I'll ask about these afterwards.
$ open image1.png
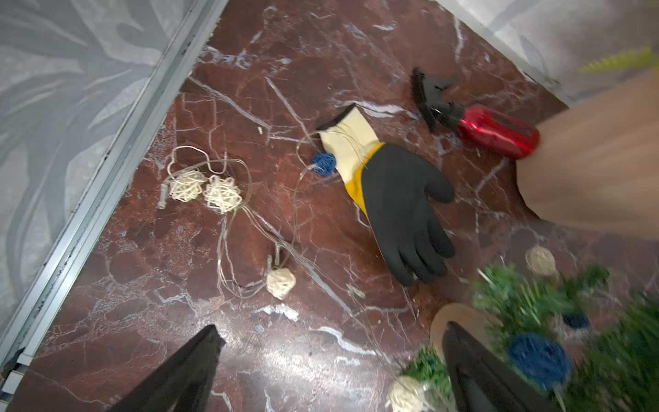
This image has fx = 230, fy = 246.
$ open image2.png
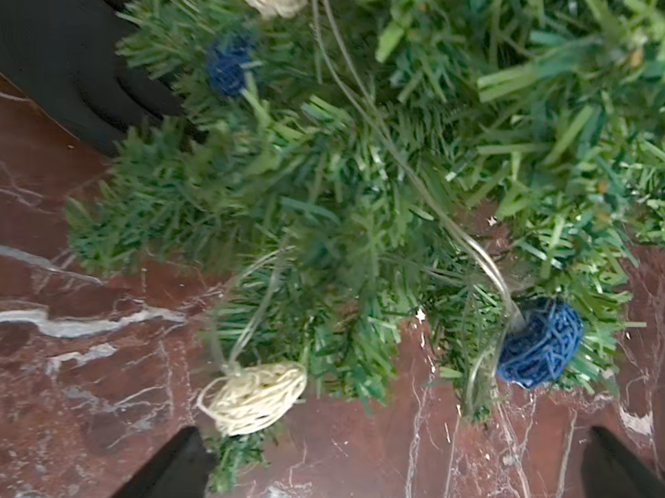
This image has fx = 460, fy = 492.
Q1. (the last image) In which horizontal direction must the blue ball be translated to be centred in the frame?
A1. Left

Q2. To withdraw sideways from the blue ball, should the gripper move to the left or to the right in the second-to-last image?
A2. Left

